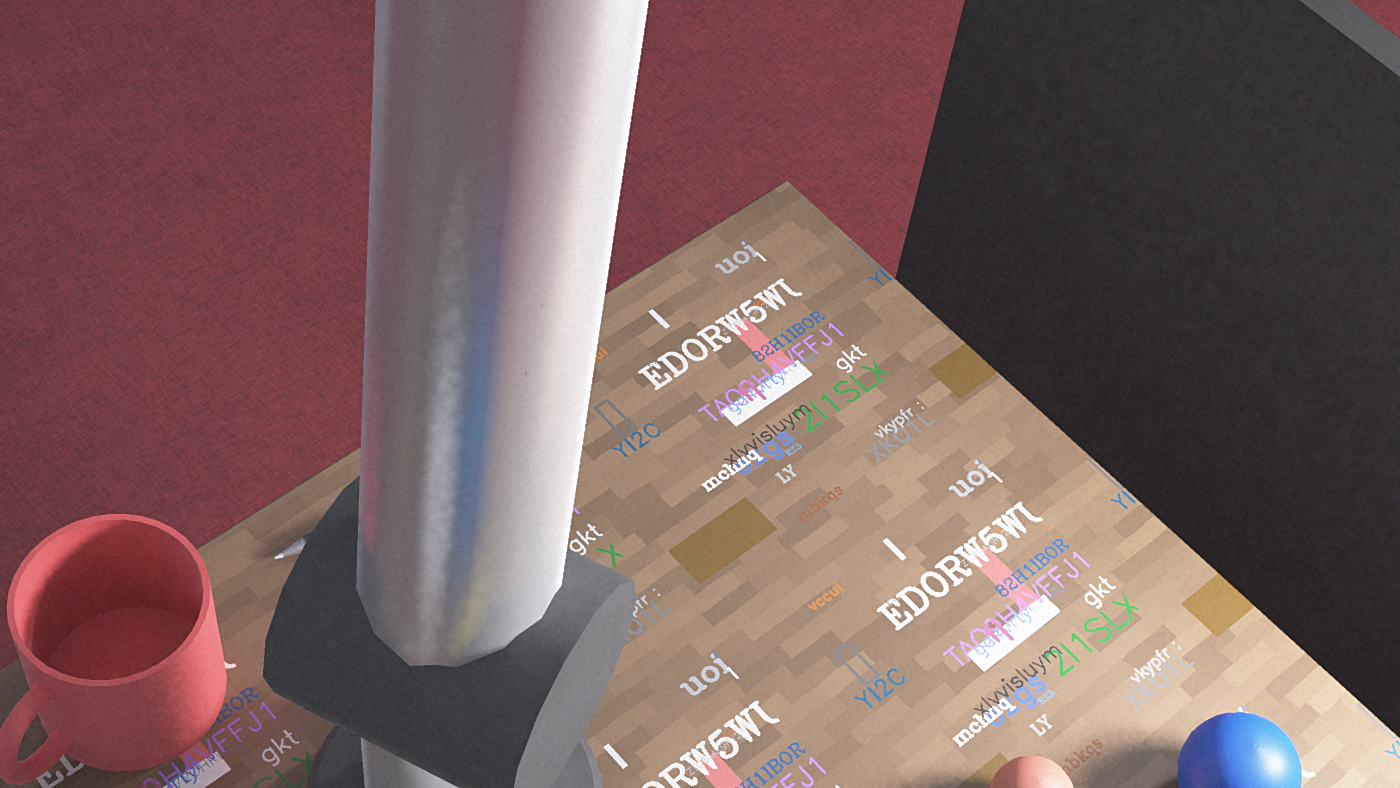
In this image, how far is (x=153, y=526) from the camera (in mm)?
1015

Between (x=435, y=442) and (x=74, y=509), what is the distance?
1.215m

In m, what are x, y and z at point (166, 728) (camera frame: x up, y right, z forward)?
(-0.151, -0.240, 1.015)

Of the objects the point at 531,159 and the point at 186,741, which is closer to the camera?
the point at 531,159

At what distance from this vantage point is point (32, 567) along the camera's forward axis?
1.003 metres

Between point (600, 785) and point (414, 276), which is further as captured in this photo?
point (600, 785)

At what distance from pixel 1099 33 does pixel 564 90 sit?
66.1 cm

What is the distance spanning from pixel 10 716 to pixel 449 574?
0.932ft

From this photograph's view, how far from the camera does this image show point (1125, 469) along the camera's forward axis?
55.84 inches

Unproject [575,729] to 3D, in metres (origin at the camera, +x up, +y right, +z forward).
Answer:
(-0.134, -0.050, 0.899)

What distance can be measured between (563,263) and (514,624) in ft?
0.619

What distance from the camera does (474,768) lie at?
2.763ft

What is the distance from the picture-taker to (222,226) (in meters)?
2.054

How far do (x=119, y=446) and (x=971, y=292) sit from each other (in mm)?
816

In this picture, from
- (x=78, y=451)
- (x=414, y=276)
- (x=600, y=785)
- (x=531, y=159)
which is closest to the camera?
(x=531, y=159)

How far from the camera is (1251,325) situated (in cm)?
125.2

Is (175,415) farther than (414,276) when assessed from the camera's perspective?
Yes

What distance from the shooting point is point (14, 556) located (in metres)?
1.839

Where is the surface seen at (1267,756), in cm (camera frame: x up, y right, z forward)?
(-16.5, 25.8, 102.4)

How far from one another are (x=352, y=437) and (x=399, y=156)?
1.300 metres

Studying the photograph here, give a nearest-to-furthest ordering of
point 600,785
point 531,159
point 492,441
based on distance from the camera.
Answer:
point 531,159
point 492,441
point 600,785

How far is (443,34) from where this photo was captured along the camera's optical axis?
2.004ft

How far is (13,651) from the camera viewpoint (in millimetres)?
1790
